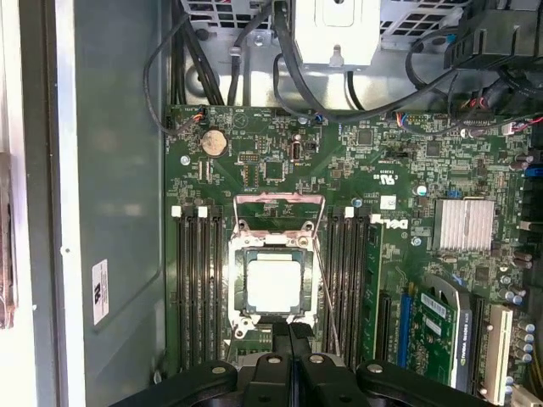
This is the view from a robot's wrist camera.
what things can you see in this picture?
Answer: a green circuit board with a cpu in its socket, memory slots, a heatsink, a coin battery, cables, a metal case and a black gripper.
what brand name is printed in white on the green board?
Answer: dell
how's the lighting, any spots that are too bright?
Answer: it's bright overall, with the top of the cpu and the left edge washed out to white.
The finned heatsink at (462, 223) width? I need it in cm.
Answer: 4.9
